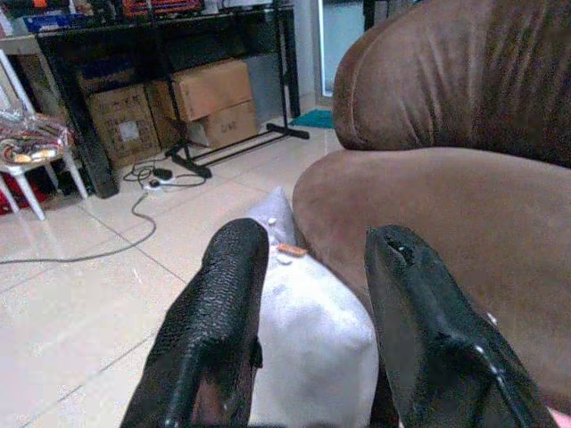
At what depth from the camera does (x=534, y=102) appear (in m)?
0.725

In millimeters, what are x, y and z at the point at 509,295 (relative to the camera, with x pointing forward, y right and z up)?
(417, 254, -95)

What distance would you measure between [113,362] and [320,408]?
659mm

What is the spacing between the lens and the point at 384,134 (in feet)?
2.785

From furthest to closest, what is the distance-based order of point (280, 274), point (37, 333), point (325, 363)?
point (37, 333) → point (280, 274) → point (325, 363)

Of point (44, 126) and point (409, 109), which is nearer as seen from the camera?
point (409, 109)

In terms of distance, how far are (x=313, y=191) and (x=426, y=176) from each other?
0.211m

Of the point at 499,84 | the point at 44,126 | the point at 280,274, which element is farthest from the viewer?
the point at 44,126

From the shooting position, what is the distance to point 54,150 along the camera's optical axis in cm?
150.3

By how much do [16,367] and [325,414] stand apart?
0.870m

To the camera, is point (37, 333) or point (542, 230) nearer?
point (542, 230)

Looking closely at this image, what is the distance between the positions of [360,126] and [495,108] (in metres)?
0.288

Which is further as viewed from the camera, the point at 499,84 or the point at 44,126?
the point at 44,126

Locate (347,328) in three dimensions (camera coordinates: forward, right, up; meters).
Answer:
(0.413, 0.066, -0.132)

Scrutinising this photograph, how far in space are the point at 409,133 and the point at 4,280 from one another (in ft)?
4.490

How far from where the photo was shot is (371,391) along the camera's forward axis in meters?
0.433

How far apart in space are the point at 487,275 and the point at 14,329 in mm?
1194

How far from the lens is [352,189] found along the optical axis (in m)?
0.655

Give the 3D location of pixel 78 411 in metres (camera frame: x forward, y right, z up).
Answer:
(0.785, -0.462, -0.433)

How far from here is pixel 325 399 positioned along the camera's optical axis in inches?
16.99

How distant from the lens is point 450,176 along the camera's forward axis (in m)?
0.657

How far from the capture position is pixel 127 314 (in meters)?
1.023

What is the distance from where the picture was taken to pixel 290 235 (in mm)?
690
